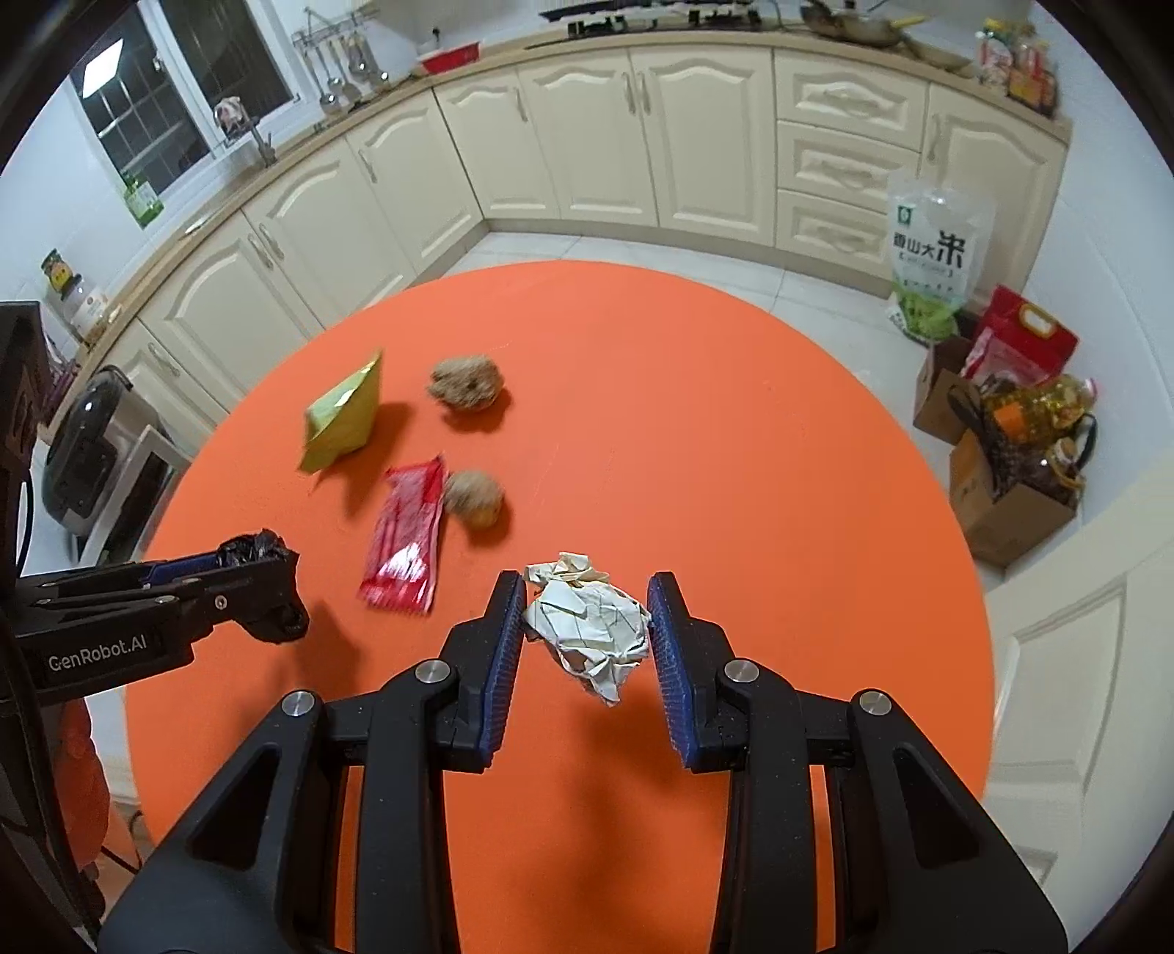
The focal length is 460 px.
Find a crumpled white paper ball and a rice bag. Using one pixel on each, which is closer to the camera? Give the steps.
Crumpled white paper ball: pixel (591, 624), depth ~ 10.0 cm
Rice bag: pixel (936, 257), depth ~ 80.3 cm
Comparison: 10.0 < 80.3
Closer: crumpled white paper ball
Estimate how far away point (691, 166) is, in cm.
111.5
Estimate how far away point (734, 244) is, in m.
1.28
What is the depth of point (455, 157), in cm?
143.1
